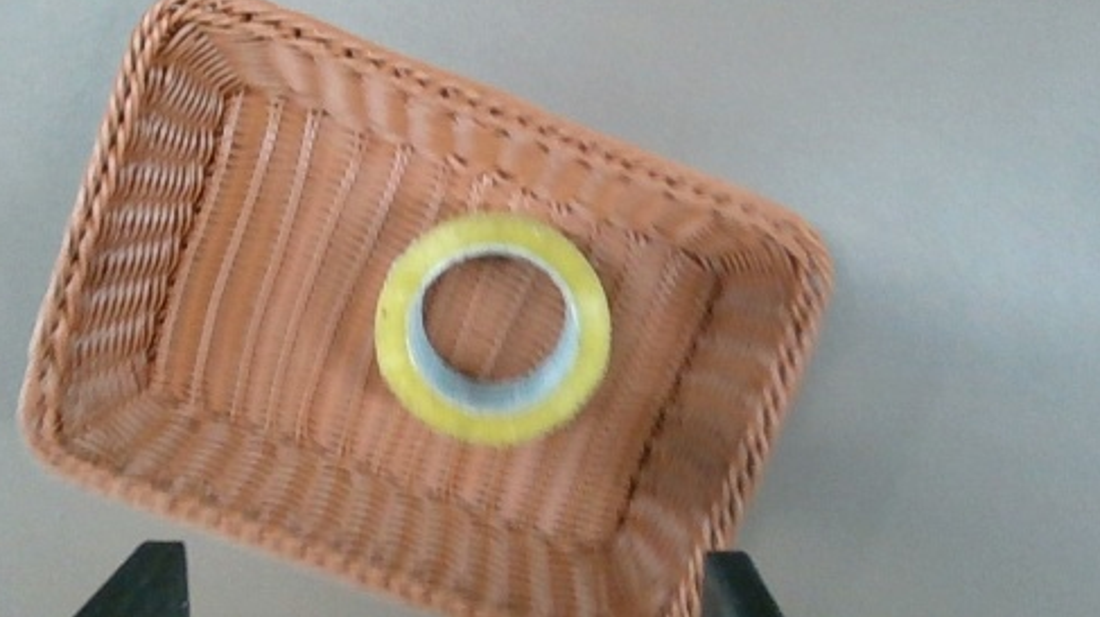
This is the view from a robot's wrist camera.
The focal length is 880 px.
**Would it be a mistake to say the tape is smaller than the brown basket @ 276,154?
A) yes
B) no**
B

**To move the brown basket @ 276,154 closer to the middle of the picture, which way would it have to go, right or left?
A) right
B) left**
A

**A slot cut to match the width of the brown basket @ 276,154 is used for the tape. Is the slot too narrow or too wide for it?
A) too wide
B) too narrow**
A

